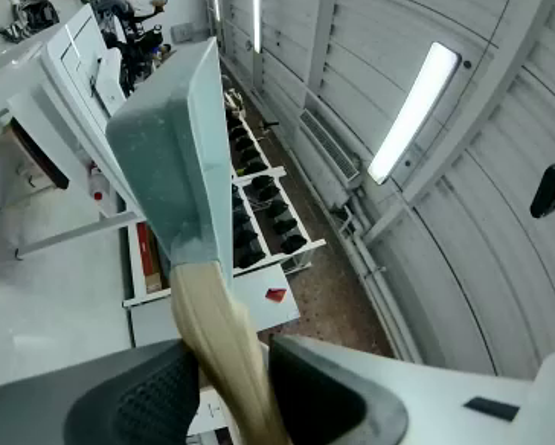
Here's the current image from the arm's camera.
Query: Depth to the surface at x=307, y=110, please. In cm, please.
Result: Around 312.6 centimeters.
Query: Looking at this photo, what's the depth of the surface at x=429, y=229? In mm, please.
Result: 2163 millimeters from the camera.
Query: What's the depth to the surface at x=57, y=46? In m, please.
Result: Maybe 0.299 meters.
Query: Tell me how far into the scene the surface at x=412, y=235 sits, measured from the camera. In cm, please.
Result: Its depth is about 239.5 centimeters.
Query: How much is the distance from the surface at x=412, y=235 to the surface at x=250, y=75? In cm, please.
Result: About 456.7 centimeters.
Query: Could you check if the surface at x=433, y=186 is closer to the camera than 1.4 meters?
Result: no
